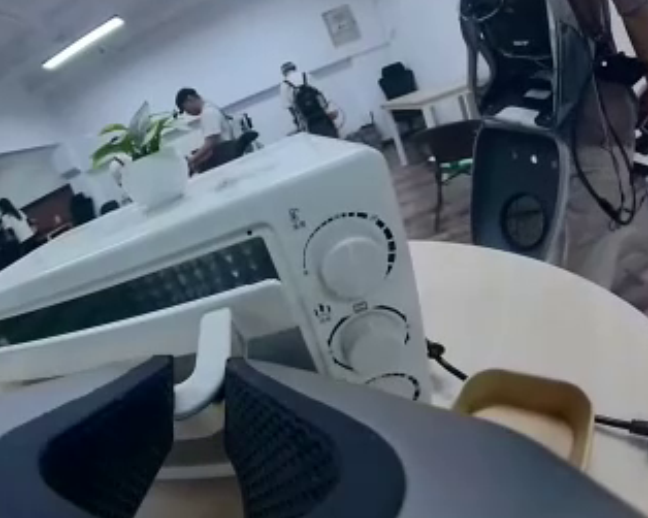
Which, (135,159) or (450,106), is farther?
(450,106)

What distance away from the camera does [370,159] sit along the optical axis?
167mm

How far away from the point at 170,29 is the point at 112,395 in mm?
4911

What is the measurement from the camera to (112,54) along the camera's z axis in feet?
10.300

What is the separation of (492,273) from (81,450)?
1.686 ft

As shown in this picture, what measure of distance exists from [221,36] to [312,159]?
4.621 m

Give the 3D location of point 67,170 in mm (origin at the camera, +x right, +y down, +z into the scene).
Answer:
(-3983, -1333, 3650)

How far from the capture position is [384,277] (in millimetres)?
195

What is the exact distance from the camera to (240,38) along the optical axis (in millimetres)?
3554

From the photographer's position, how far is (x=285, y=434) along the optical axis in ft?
0.269

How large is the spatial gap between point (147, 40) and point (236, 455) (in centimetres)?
498.1

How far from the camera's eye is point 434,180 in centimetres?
302.9

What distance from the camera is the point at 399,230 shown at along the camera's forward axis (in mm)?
187

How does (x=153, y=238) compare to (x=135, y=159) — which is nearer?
(x=153, y=238)

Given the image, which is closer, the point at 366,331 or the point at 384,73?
the point at 366,331

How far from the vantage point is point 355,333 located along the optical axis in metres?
0.206

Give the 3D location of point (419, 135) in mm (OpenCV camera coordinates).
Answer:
(618, -726, 1896)

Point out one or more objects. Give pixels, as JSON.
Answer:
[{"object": "backpack", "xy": [516, 29]}]
